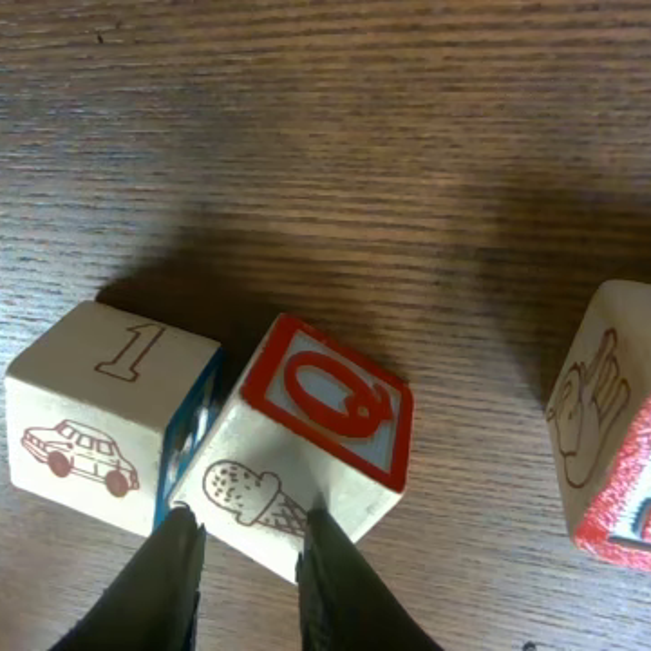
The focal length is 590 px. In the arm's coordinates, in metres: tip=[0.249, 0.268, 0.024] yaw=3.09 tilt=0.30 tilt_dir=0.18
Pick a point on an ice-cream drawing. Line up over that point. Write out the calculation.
Ice-cream drawing: pixel (245, 490)
Spot straight below the gripper: (250, 524)
Error right in the picture ≈ -0.001 m
Error up in the picture ≈ 0.007 m
Picture right, in the arm's axes = (cos(yaw), sin(yaw)) = (cos(3.09), sin(3.09)) = (-0.999, 0.052)
Picture up, in the arm's axes = (-sin(yaw), cos(yaw)) = (-0.052, -0.999)
Move = error right · picture right + error up · picture up = -0.001 · (-0.999, 0.052) + 0.007 · (-0.052, -0.999) = (0.001, -0.007) m
New position = tip + move = (0.249, 0.268) + (0.001, -0.007) = (0.250, 0.261) m
Distance to move = √(0.001² + (-0.007)²) = 0.007 m
Already lined up (within 0.02 m)? 0.007 < 0.02, so yes
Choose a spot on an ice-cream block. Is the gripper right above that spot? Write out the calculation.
Ice-cream block: pixel (306, 443)
Spot straight below the gripper: (250, 524)
Error right in the picture ≈ 0.008 m
Error up in the picture ≈ 0.018 m
Picture right, in the arm's axes = (cos(yaw), sin(yaw)) = (cos(3.09), sin(3.09)) = (-0.999, 0.052)
Picture up, in the arm's axes = (-sin(yaw), cos(yaw)) = (-0.052, -0.999)
Move = error right · picture right + error up · picture up = 0.008 · (-0.999, 0.052) + 0.018 · (-0.052, -0.999) = (-0.009, -0.018) m
New position = tip + move = (0.249, 0.268) + (-0.009, -0.018) = (0.240, 0.250) m
Distance to move = √((-0.009)² + (-0.018)²) = 0.02012 m
Lined up (within 0.02 m)? 0.02012 ≥ 0.02, so no
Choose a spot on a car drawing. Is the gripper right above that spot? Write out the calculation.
Car drawing: pixel (76, 449)
Spot straight below the gripper: (250, 524)
Error right in the picture ≈ -0.032 m
Error up in the picture ≈ 0.007 m
Picture right, in the arm's axes = (cos(yaw), sin(yaw)) = (cos(3.09), sin(3.09)) = (-0.999, 0.052)
Picture up, in the arm's axes = (-sin(yaw), cos(yaw)) = (-0.052, -0.999)
Move = error right · picture right + error up · picture up = -0.032 · (-0.999, 0.052) + 0.007 · (-0.052, -0.999) = (0.032, -0.009) m
New position = tip + move = (0.249, 0.268) + (0.032, -0.009) = (0.281, 0.259) m
Distance to move = √(0.032² + (-0.009)²) = 0.033 m
Lined up (within 0.02 m)? 0.033 ≥ 0.02, so no
